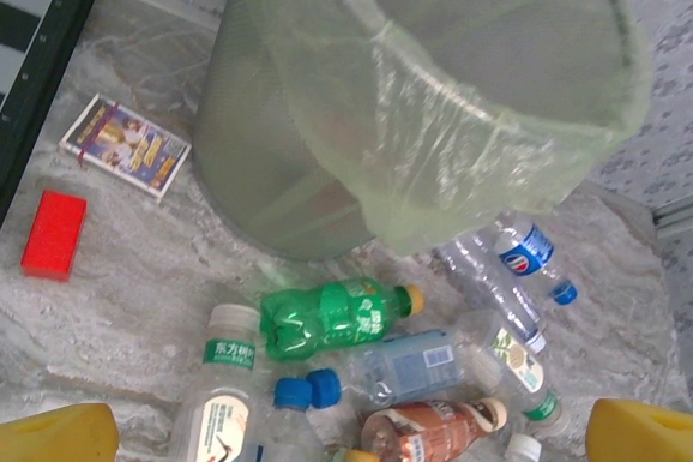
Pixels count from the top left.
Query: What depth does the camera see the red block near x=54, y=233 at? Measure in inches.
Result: 13.4 in.
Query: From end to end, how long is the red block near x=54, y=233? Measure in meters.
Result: 0.064 m.
